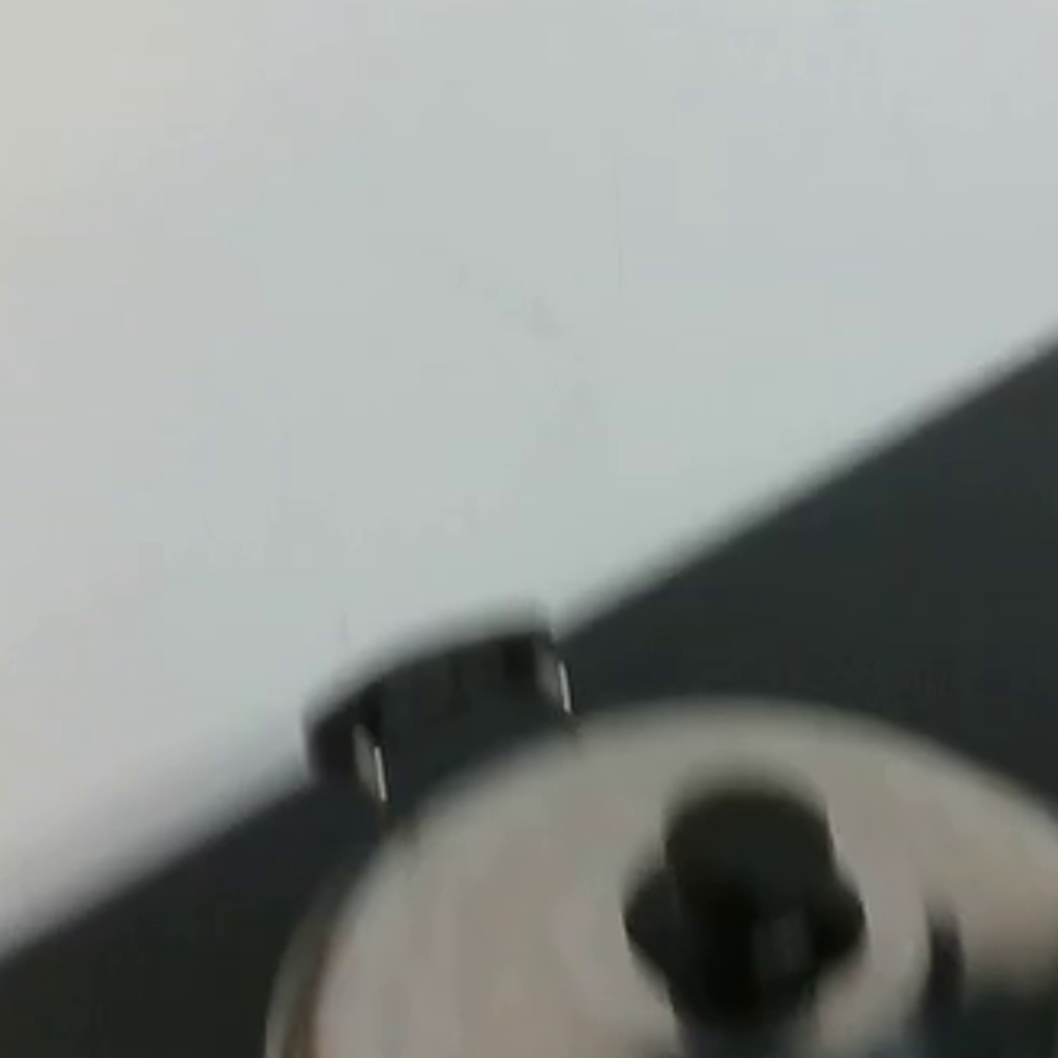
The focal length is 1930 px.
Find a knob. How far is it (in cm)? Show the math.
Position in the image: (745, 915)
Opposite edges: (693, 796), (784, 1015)
Size in pixels = √((784 − 693)² + (1015 − 796)²) = 237 px
Real size ≈ 4.9 cm
Depth = focal length × real size / size in pixels = 1930 × 4.9 / 237 = 39.9 cm
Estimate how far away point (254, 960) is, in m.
0.672
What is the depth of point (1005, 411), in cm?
88.6
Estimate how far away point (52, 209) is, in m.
0.552
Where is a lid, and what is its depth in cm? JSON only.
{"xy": [697, 985], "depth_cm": 40.6}
